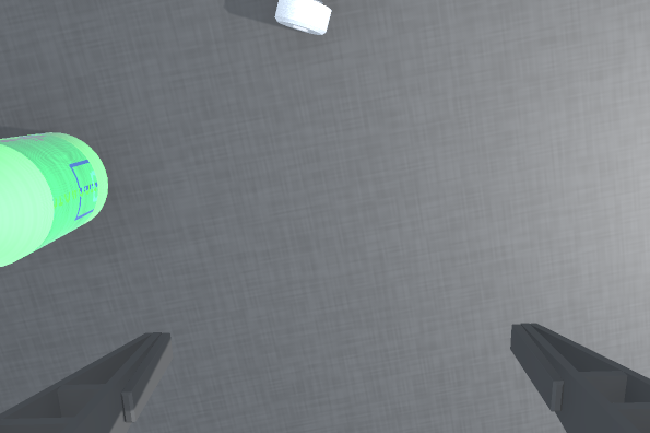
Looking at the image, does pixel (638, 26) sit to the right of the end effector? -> Yes
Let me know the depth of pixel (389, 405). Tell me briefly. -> 13.8 in or so.
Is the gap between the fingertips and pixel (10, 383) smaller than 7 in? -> No
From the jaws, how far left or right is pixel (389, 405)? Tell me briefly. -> About 1.2 in to the right, I think.
